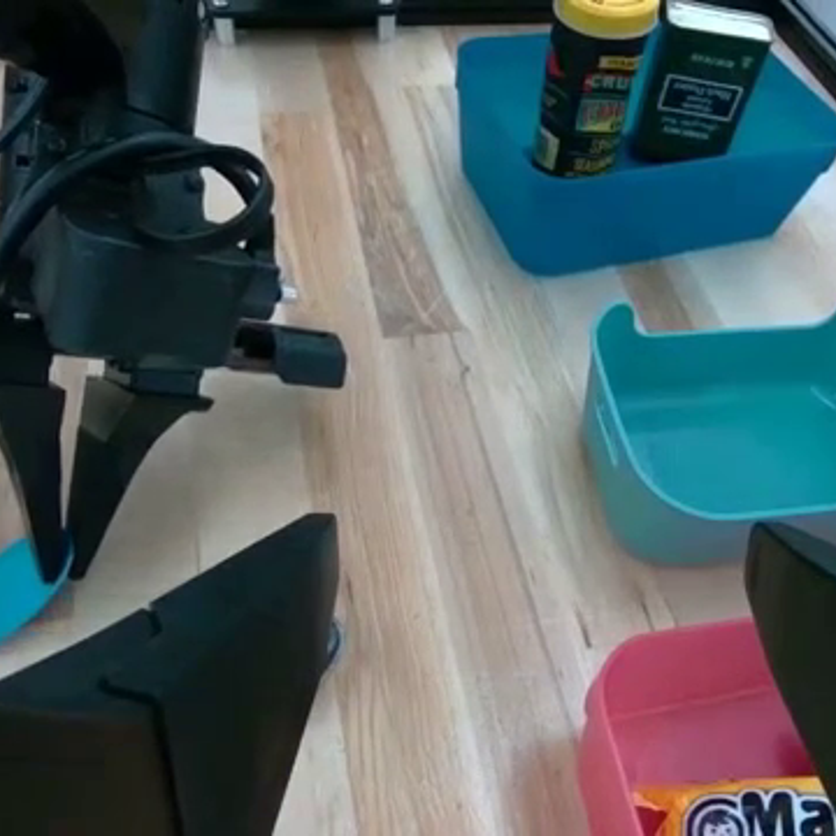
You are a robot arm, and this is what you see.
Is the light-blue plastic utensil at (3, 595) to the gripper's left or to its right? left
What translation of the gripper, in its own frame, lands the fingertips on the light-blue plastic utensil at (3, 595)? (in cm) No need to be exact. 18 cm to the left, 9 cm down, 13 cm forward
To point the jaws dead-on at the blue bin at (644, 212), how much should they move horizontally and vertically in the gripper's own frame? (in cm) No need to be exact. 7 cm to the right, 2 cm up
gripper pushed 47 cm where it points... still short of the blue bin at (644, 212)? no
